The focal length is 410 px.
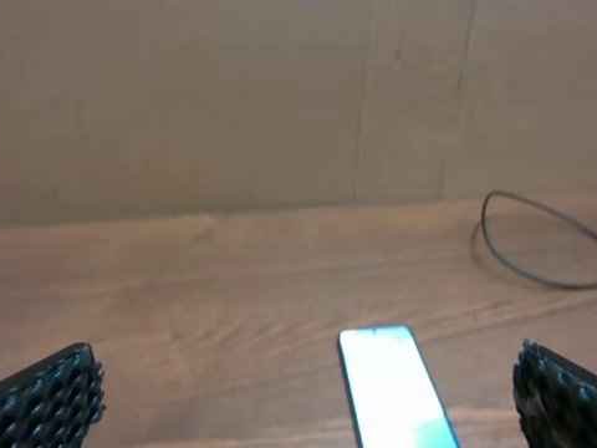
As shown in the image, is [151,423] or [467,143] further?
[467,143]

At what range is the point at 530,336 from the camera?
0.412 m

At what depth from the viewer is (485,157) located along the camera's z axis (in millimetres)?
648

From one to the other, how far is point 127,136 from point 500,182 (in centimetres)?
59.5

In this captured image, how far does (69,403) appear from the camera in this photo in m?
0.084

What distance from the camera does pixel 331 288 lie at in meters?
0.483

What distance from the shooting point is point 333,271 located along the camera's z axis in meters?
0.509

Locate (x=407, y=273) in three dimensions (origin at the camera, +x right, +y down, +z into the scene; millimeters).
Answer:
(136, 61, 504)

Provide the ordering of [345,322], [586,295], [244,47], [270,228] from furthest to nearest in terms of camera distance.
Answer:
[270,228]
[244,47]
[586,295]
[345,322]

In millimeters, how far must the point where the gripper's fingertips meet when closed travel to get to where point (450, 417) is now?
303

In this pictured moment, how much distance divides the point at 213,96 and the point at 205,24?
0.298ft

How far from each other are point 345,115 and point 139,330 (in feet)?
1.294

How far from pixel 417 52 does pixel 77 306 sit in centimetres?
53.9

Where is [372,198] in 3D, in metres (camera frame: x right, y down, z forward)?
(0.121, -0.042, 0.664)

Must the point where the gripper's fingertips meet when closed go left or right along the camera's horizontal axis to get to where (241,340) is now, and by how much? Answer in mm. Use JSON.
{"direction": "left", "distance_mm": 57}

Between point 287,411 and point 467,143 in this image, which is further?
point 467,143

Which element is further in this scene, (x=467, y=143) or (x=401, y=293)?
(x=467, y=143)

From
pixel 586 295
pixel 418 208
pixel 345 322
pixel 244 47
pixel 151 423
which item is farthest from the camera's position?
pixel 418 208

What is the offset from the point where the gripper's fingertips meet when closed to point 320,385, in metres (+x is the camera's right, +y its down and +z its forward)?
(0.020, 0.112, 0.271)

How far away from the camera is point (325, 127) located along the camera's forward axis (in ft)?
1.955

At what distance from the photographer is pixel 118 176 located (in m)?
0.612

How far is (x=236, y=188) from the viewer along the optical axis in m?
0.634

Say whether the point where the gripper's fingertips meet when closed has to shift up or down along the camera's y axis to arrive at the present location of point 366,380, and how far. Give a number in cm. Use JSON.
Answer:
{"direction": "down", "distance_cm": 10.6}

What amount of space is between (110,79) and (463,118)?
20.03 inches

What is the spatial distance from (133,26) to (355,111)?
31.4 centimetres

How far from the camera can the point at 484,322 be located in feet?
1.406

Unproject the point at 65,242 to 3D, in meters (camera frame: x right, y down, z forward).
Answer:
(-0.336, 0.026, 0.580)
